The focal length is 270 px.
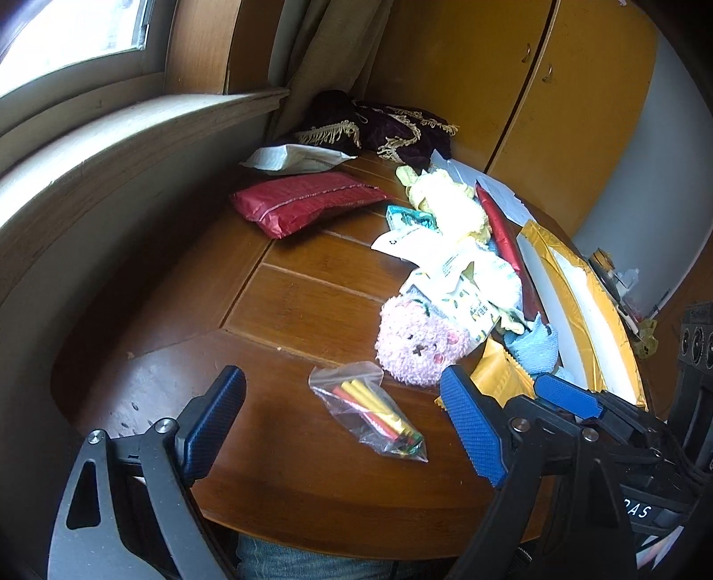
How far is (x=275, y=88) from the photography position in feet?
0.988

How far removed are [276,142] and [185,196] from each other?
23.4cm

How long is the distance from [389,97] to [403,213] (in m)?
0.529

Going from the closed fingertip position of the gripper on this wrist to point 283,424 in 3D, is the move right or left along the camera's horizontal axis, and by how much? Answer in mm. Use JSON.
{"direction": "left", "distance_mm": 30}

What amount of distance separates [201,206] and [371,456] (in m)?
0.244

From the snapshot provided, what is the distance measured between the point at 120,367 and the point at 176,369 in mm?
37

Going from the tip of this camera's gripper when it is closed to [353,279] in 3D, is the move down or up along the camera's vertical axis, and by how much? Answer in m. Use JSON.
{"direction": "up", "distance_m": 0.044}

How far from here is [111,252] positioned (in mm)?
145

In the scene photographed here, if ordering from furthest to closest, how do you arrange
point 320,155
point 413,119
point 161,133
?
point 413,119 → point 320,155 → point 161,133

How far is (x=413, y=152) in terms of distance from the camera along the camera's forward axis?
456mm

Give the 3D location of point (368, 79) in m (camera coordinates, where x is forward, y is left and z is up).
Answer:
(0.542, -0.064, 0.540)

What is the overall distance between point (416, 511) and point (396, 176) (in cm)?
42.3

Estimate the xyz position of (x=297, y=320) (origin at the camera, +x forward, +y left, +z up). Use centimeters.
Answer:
(17.2, 2.9, -1.8)

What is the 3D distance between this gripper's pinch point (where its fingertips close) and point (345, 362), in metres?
0.031

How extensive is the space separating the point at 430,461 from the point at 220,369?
0.420ft

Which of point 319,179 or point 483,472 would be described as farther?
point 319,179

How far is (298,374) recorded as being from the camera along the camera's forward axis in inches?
5.81

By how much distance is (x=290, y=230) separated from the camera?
0.686 ft

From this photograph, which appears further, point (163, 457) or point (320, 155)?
point (320, 155)

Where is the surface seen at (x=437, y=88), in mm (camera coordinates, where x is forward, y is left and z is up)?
(534, -245, 525)

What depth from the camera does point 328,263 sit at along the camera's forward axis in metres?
0.216

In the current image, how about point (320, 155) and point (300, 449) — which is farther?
point (320, 155)

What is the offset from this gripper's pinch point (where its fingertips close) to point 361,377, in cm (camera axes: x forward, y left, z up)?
(1.1, -1.0, -1.0)

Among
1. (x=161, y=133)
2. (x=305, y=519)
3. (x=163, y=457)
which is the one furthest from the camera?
(x=161, y=133)

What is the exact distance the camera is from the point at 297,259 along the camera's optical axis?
0.211 metres

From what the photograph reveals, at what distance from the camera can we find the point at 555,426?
8.4 cm

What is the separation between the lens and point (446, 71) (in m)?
0.493
